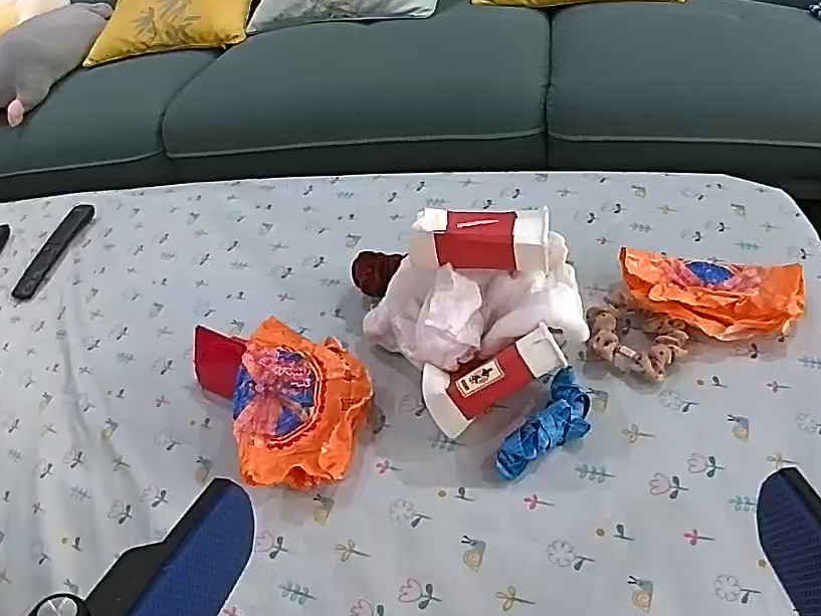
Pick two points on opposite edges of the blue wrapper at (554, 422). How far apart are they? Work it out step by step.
Actual size ~ 7.3 cm
Endpoints: (512, 479), (581, 387)
Apparent size = sqrt((581 - 512)**2 + (479 - 387)**2) = 115 px
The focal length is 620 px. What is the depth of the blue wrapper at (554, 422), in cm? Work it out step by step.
Depth = focal length * actual size / apparent size = 620 * 7.3 / 115 = 39.4 cm
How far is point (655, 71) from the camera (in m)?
0.924
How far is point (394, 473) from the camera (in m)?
0.374
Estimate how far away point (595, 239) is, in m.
0.532
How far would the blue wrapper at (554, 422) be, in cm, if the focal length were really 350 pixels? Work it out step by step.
Depth = focal length * actual size / apparent size = 350 * 7.3 / 115 = 22.2 cm
